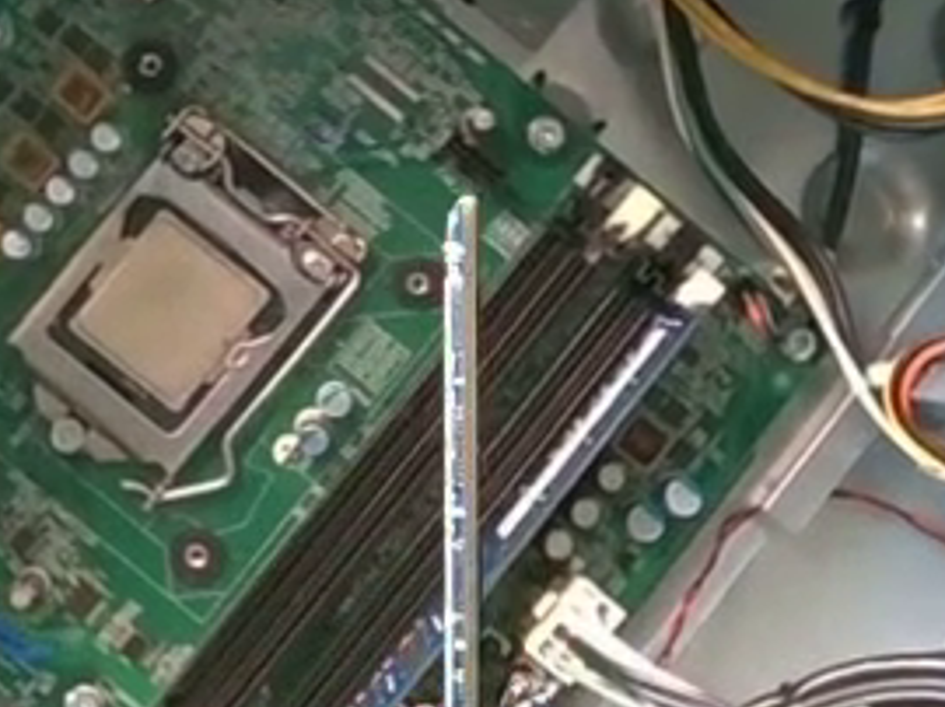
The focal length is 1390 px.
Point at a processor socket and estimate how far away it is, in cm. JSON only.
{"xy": [215, 274], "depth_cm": 29.6}
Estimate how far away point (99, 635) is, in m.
0.29
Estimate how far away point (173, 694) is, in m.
0.29
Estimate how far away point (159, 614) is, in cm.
29.6
